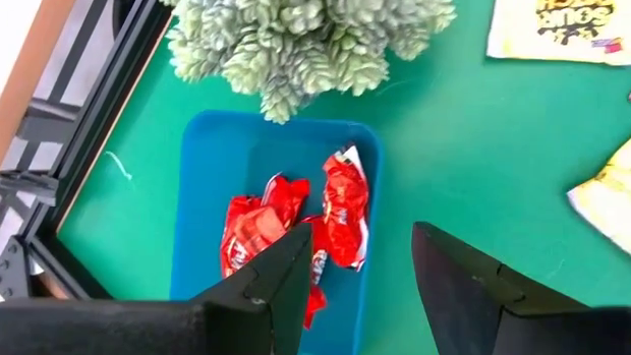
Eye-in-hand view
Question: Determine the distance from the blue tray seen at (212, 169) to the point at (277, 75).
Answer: ~9.7 cm

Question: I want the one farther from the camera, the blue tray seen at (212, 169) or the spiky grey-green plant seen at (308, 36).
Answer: The blue tray is deeper.

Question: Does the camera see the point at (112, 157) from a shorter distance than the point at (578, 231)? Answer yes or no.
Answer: no

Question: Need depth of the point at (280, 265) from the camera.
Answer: 7.3 cm, roughly.

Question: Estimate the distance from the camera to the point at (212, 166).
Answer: That's 23.4 cm.

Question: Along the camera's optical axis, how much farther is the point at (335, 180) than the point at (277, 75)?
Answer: About 5.1 cm further away.

